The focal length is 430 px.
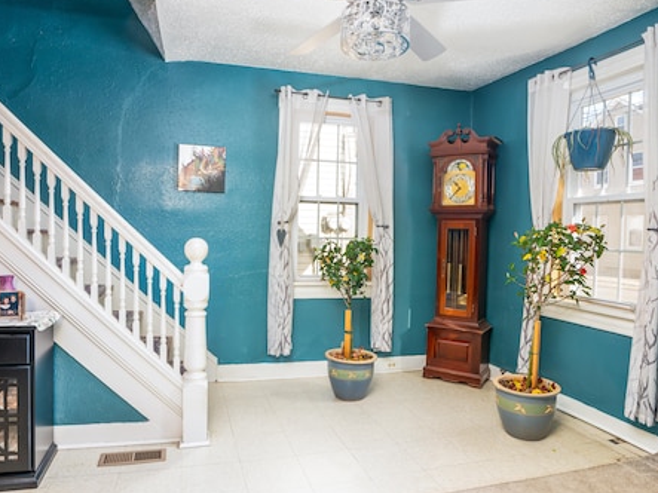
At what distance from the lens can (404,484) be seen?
2.35 meters

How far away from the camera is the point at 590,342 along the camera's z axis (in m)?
3.27

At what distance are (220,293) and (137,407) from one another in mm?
1367

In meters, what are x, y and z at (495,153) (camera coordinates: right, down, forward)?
(1.51, -0.85, 4.04)

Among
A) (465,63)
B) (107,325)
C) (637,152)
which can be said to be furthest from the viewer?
(465,63)

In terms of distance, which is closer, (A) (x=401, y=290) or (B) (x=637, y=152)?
(B) (x=637, y=152)

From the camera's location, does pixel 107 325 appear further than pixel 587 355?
No

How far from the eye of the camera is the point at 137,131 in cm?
357

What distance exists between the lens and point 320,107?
3.98 metres

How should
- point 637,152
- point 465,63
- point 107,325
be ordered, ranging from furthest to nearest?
point 465,63, point 637,152, point 107,325

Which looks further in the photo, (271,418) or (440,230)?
(440,230)

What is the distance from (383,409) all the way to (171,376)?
1.64m

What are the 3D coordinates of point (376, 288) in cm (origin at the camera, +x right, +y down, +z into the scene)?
(44, 40, 411)

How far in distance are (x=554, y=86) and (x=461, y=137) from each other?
0.80m

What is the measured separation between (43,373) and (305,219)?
2.49 metres

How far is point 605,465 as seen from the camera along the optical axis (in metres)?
2.65

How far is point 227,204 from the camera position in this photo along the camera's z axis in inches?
151

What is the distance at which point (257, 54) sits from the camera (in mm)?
3574

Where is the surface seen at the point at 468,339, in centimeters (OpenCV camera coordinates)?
(124, 84, 397)

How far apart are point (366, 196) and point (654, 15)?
2.38 meters

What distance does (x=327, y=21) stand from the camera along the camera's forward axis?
10.0ft

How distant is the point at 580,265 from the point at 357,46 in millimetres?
2588

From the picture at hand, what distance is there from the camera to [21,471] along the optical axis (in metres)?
2.13
